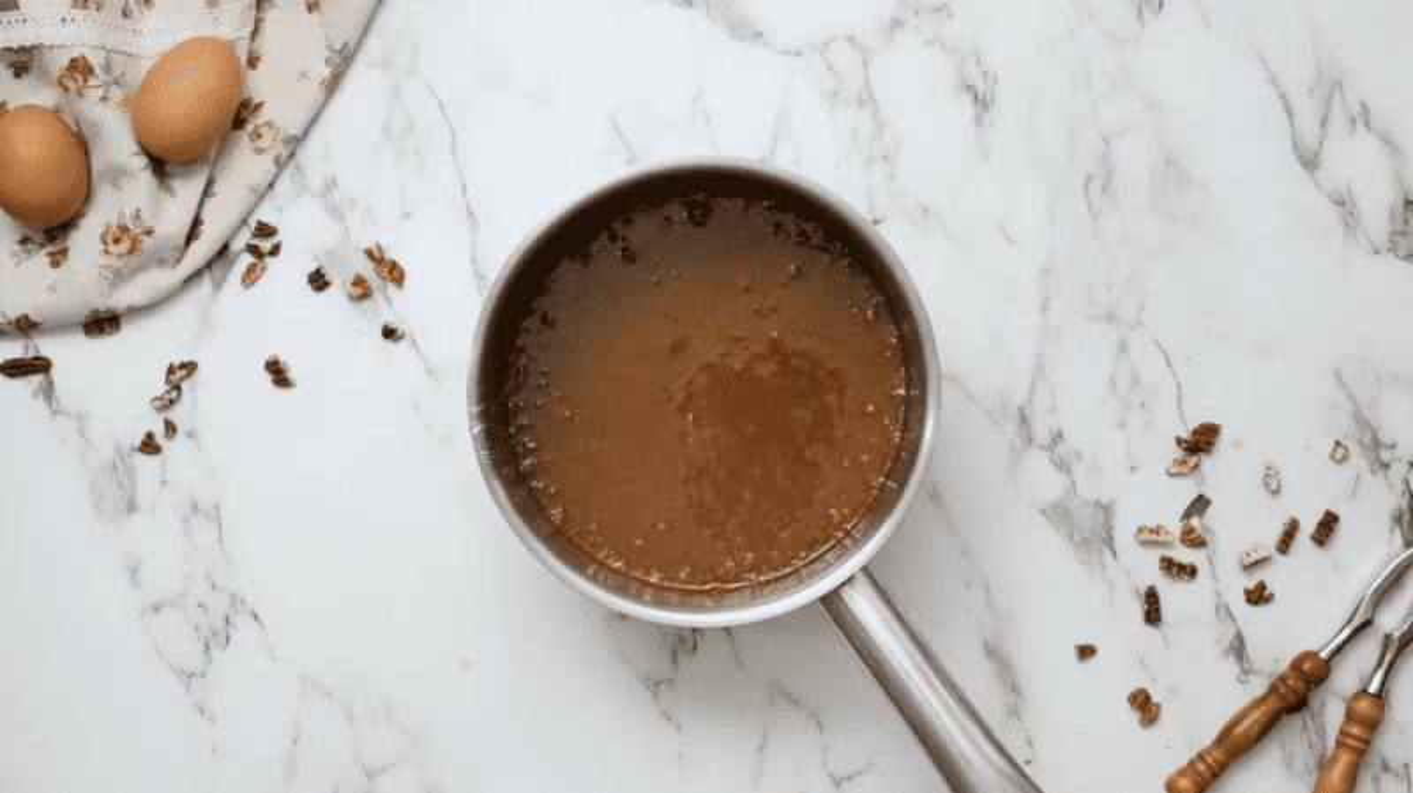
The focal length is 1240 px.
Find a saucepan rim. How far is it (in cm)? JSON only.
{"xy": [739, 608], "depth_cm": 48.9}
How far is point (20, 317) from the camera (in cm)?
55.4
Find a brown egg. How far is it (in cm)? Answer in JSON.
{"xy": [188, 99], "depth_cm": 53.1}
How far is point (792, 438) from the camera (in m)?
0.499
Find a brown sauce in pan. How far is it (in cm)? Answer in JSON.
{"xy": [705, 394], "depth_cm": 49.6}
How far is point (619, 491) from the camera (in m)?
0.501
